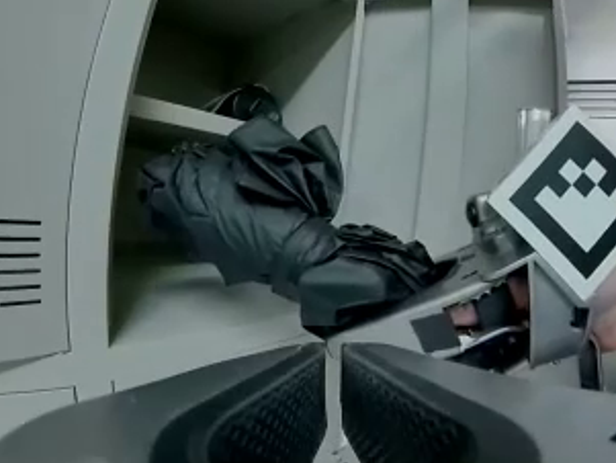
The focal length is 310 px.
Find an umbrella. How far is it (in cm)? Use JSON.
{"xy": [269, 209], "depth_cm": 21.1}
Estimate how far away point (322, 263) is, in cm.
18.4
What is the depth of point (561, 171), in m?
0.117
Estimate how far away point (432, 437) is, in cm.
6.2
